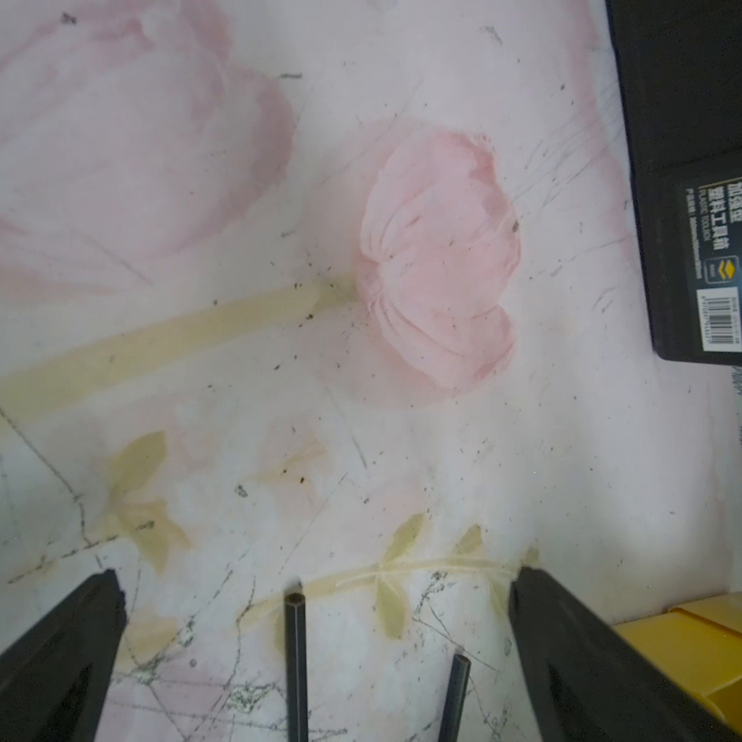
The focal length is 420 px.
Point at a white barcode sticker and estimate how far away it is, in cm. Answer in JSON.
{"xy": [719, 310], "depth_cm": 26.5}
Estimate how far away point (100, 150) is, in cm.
11.0
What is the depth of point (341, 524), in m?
0.159
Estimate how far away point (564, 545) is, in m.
0.252
